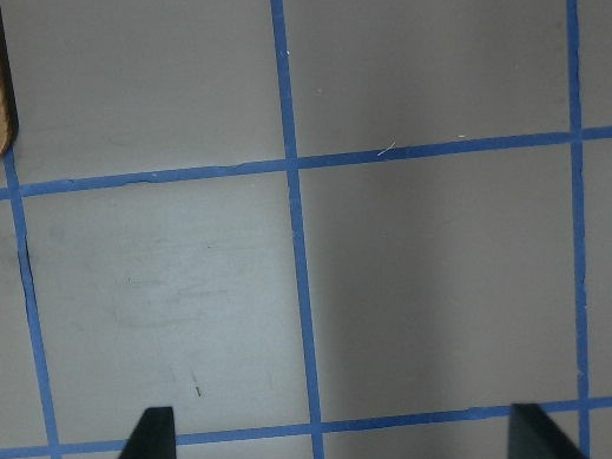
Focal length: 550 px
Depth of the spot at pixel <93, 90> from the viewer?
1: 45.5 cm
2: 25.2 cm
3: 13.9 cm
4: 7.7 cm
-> 1
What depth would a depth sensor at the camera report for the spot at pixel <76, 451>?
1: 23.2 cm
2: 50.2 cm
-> 2
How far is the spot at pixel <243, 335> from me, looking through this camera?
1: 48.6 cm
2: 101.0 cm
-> 1
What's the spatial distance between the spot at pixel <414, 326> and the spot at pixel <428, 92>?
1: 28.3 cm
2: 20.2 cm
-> 2
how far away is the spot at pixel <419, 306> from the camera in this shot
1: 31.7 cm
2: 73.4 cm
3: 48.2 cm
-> 3
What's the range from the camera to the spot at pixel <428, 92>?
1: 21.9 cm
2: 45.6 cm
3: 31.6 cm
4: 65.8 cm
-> 2
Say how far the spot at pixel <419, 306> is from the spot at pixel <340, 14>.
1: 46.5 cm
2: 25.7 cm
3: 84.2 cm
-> 2
